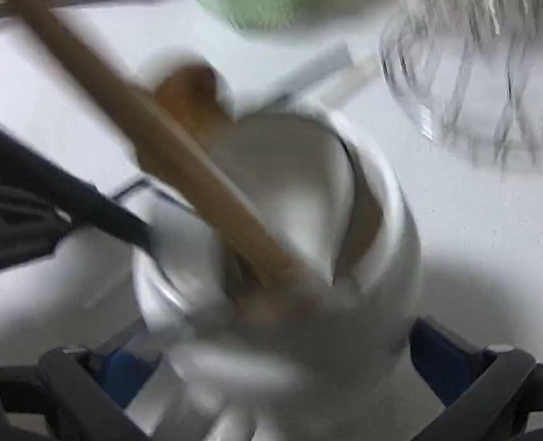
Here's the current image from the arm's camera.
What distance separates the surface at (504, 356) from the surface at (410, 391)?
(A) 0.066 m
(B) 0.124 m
(B)
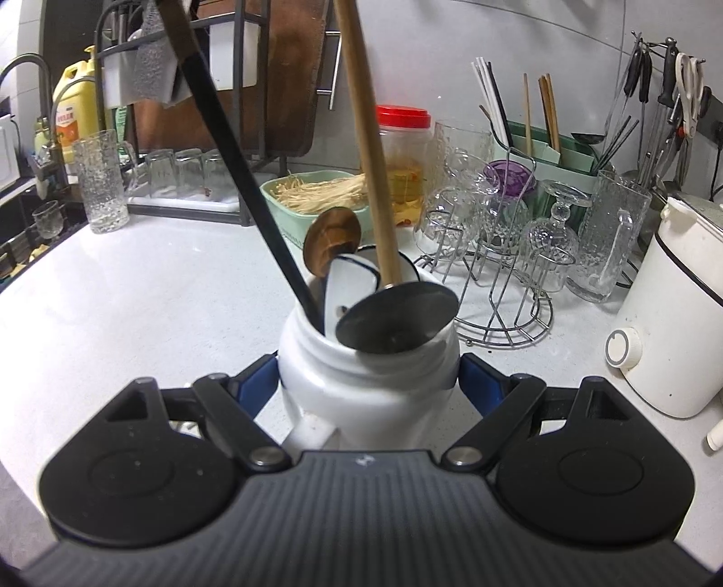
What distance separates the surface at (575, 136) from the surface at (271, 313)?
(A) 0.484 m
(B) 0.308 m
(A)
